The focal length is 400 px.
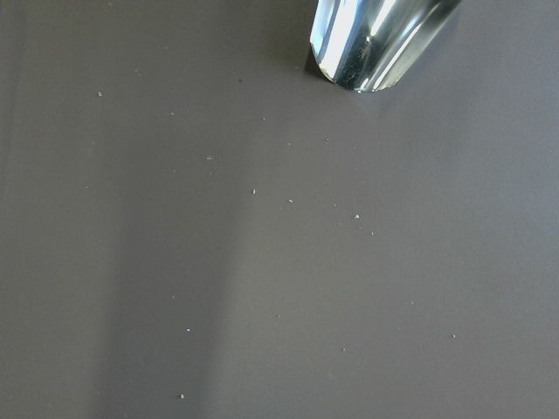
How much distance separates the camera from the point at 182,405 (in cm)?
32.9

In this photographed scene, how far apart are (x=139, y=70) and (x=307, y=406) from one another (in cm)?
29.5

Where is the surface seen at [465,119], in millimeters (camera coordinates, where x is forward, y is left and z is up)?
(303, -139, 67)

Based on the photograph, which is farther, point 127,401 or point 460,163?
point 127,401

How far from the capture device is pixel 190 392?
328 millimetres

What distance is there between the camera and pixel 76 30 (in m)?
0.305

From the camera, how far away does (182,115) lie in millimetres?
308

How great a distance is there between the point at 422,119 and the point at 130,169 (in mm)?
226

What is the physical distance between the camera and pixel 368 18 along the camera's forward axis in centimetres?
27.7

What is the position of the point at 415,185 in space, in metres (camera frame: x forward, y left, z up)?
(0.309, -0.103, 0.017)

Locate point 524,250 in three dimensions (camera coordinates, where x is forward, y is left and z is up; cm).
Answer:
(31.1, -18.8, -3.2)

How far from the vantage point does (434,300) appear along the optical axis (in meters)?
0.316

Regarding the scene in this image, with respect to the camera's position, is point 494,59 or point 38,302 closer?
point 494,59

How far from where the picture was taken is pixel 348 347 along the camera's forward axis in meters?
0.321

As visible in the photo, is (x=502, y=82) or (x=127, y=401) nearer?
(x=502, y=82)

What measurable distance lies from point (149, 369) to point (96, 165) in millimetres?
169

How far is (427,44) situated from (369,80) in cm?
4.4

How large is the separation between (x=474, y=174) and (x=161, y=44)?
25.7 cm

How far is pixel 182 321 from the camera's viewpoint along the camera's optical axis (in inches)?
12.70

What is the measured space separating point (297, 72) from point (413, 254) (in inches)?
6.52

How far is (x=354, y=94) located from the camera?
11.95 inches
